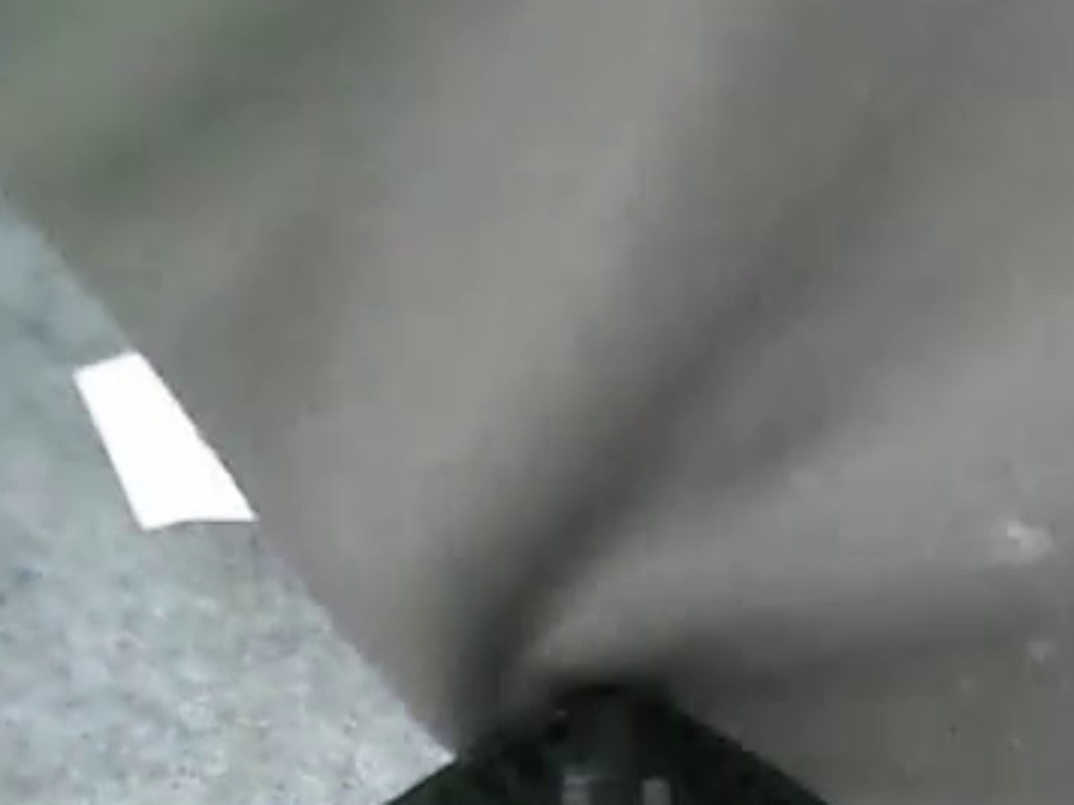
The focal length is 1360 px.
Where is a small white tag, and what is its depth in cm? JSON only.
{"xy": [164, 441], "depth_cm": 12.4}
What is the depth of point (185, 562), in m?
0.133
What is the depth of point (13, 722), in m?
0.146
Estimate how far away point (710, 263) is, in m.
0.112
